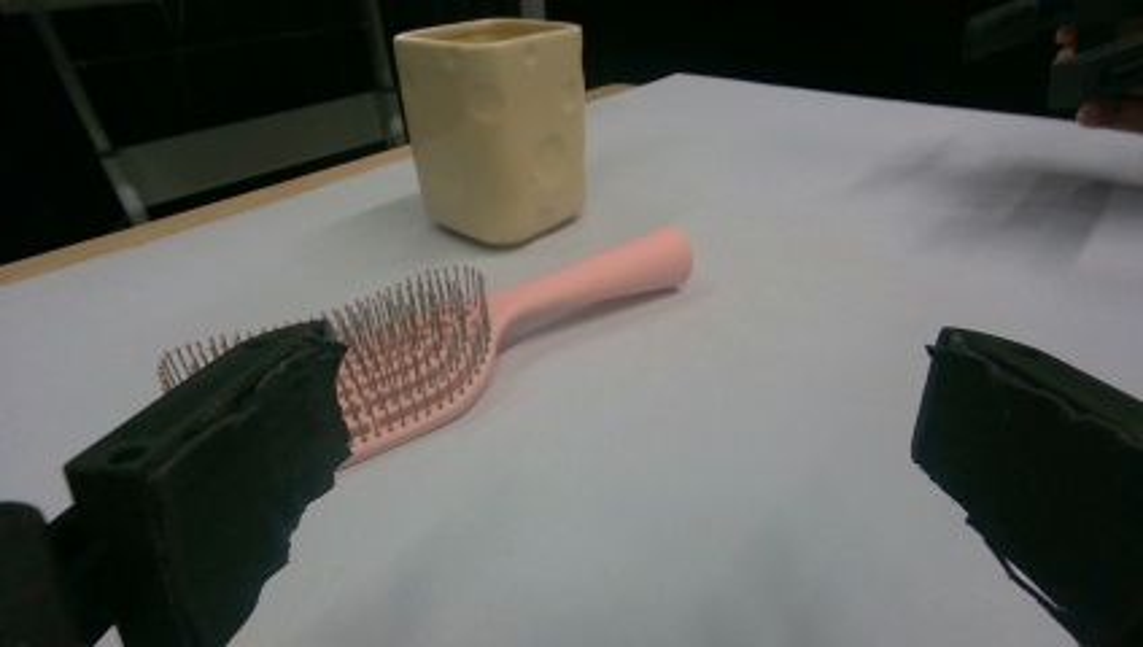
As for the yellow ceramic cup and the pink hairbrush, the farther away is the yellow ceramic cup.
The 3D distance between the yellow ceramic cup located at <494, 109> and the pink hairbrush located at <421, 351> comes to 5.4 inches.
